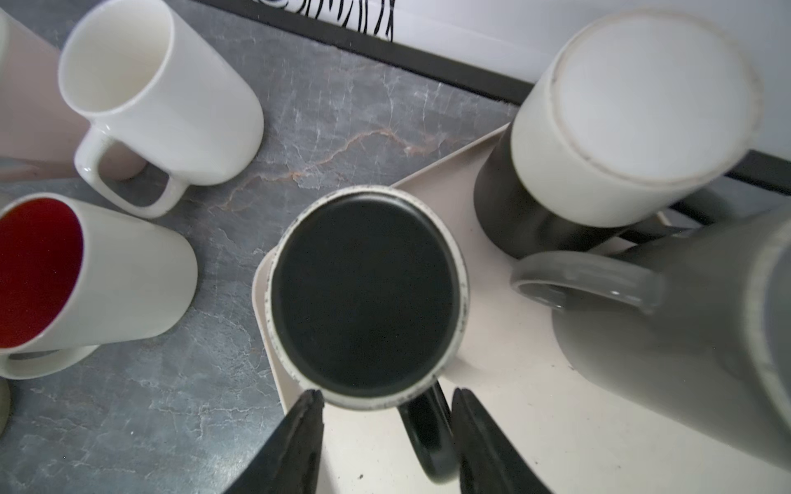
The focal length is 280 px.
(1) Relative to the mug, which way is the beige tray at (x=513, y=406) in the photo: right or left?
Solution: right
(2) down or up in the image to keep the gripper away from the beige tray at (x=513, y=406)?
Solution: up
(3) Is the beige tray at (x=513, y=406) a place that the mug reaches by moving closer to the camera or farther from the camera?
Solution: farther
(4) If the robot picked up the mug, which way would it have to carry it in the image to reach the beige tray at (x=513, y=406), down or up?
Solution: down
